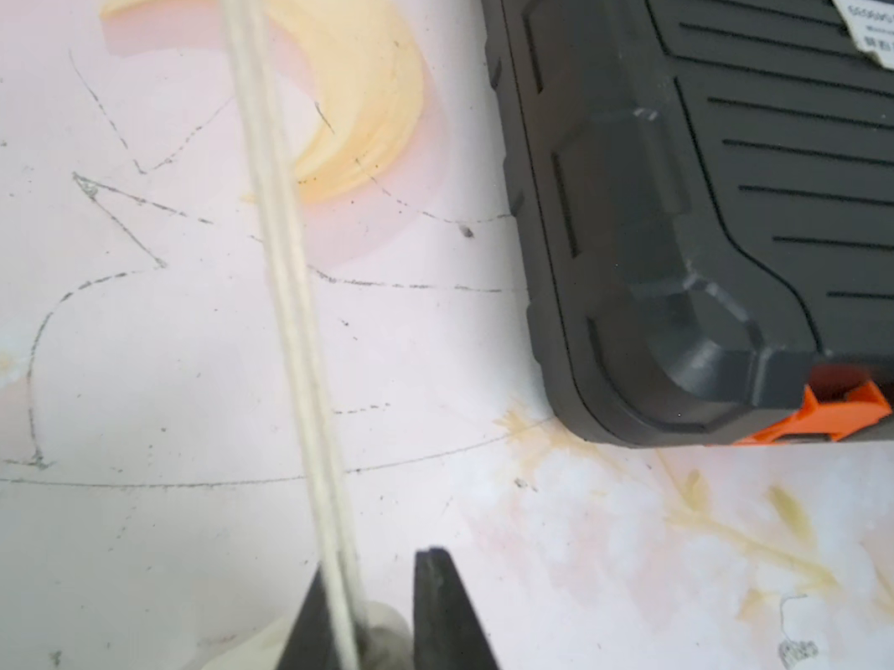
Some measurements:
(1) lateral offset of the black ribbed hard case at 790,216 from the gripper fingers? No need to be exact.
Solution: right 5 inches
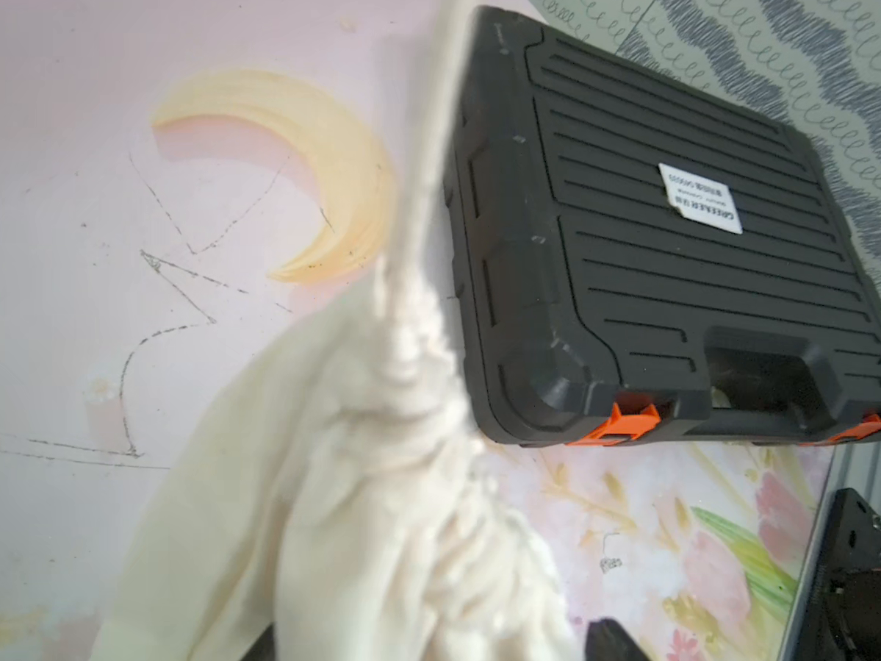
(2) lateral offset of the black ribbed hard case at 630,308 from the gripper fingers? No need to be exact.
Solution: right 4 inches
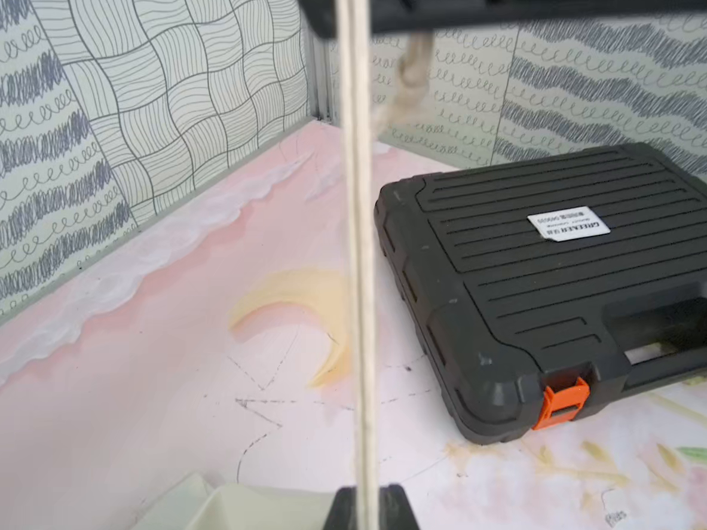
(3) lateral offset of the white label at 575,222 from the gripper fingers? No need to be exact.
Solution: right 8 inches
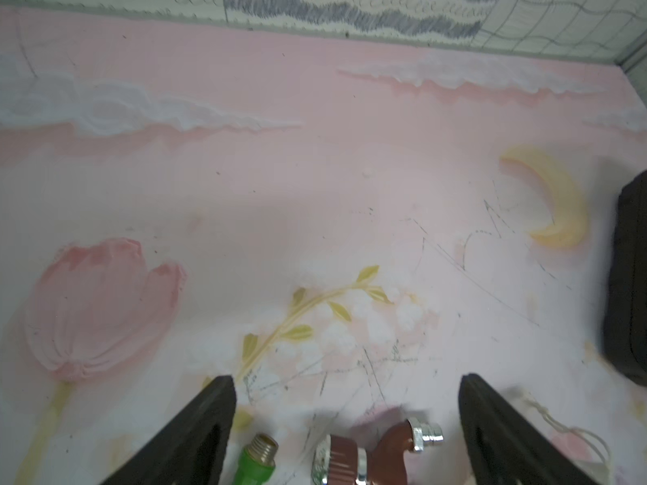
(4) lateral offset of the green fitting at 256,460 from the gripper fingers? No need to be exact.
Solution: left 3 inches
